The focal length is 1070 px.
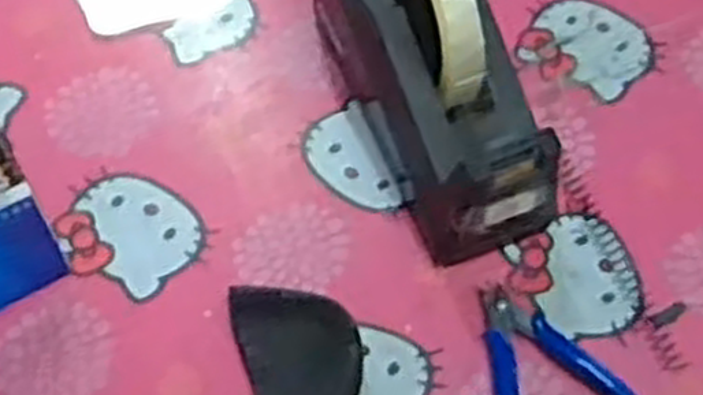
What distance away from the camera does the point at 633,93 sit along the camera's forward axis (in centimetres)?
69.4

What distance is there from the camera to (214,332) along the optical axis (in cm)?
60.9

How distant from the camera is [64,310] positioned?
0.614 meters

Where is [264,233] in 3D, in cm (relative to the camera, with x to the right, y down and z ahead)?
(-5.2, 2.1, 64.0)

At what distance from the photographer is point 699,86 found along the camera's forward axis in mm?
703

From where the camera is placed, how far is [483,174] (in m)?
0.569

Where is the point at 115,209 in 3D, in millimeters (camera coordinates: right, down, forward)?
(-141, 7, 644)

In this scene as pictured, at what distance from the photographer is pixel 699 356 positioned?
0.608 metres

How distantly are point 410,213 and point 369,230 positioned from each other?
2.7 cm

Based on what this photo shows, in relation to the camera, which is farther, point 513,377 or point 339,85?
point 339,85

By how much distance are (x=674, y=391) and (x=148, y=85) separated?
0.369 meters

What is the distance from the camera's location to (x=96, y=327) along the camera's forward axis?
24.03 inches

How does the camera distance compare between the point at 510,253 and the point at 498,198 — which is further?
the point at 510,253

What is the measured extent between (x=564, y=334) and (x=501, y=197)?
93 millimetres

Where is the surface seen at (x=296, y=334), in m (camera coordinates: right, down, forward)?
(-0.030, 0.075, 0.590)

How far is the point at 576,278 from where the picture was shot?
2.082ft

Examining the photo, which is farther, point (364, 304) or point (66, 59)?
point (66, 59)

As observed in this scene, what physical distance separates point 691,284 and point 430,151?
0.601 ft

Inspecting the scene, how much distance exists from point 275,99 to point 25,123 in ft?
0.513

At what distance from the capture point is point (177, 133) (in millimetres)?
672

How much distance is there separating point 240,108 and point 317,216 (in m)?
0.091
